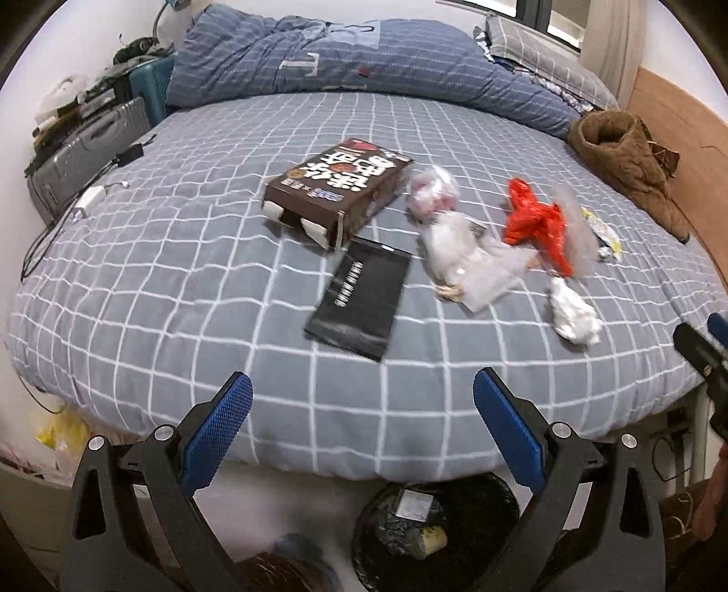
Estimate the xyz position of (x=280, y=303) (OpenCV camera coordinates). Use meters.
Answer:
(-0.064, 0.004, 0.216)

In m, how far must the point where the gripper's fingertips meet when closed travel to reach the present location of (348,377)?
0.062

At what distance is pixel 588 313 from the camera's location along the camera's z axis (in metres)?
0.188

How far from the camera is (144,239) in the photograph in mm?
256

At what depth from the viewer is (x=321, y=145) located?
421mm

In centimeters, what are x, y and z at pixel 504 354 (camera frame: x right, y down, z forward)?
(11.5, 4.4, 20.1)

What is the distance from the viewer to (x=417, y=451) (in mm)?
181

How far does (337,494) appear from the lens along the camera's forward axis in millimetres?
541

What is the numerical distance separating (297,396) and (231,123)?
67.3 centimetres

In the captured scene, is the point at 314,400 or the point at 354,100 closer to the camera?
the point at 314,400

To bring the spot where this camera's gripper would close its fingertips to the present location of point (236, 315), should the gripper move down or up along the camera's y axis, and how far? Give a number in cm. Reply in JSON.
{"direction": "up", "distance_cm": 2.2}

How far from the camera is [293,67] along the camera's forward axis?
0.640 meters

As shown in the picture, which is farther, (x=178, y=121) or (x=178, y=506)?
(x=178, y=121)

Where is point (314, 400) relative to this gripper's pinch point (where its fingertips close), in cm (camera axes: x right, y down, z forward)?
(-3.2, 3.5, 5.1)

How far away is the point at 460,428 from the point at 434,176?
240 mm

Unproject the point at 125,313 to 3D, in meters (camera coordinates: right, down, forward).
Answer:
(-0.228, 0.014, 0.200)

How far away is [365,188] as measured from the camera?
24.8 cm

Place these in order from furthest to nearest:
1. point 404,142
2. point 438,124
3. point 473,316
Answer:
point 438,124
point 404,142
point 473,316

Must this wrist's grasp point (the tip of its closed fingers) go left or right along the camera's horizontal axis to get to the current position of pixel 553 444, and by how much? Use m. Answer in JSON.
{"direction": "right", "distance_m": 0.056}

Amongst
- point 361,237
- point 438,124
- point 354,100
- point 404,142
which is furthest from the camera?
point 354,100

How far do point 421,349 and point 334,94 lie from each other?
86.7 centimetres

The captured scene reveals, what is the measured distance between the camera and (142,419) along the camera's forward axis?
0.177m

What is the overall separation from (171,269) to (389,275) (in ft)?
0.716

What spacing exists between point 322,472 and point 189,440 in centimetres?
16.3

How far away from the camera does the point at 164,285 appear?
0.225 meters

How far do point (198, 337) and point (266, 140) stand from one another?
1.348 ft

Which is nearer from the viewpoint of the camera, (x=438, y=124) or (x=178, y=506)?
(x=178, y=506)
